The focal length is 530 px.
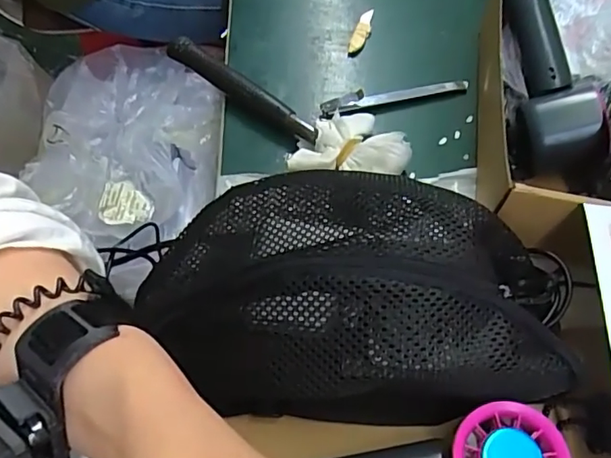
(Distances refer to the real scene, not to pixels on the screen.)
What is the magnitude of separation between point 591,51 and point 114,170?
57.0 cm

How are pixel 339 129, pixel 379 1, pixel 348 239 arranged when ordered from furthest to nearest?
1. pixel 379 1
2. pixel 339 129
3. pixel 348 239

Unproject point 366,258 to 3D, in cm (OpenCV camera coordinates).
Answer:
(4.0, 1.9, 34.2)

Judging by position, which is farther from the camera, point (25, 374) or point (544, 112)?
point (544, 112)

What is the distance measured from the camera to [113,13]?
0.742 metres

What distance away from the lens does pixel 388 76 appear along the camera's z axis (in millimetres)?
454

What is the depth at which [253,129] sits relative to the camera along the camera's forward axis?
1.360 feet

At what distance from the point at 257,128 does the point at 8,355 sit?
0.759 feet

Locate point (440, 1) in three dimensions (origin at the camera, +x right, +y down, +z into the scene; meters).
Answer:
(0.131, -0.220, 0.503)

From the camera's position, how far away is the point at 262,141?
414mm

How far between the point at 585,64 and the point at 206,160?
0.506 metres

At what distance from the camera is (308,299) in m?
0.355

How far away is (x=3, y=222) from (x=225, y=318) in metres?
0.143

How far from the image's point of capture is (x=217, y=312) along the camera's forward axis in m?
0.362

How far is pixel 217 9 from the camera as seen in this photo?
73.6cm

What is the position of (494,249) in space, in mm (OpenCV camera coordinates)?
(115, 13, 316)

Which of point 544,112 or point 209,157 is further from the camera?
point 209,157

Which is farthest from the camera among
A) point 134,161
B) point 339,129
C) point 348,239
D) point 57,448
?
point 134,161

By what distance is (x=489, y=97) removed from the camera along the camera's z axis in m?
0.425

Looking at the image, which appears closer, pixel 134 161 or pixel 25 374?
pixel 25 374

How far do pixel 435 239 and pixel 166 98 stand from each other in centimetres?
55.6

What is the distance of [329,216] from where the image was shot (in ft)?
1.098

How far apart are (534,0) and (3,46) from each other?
2.372 feet
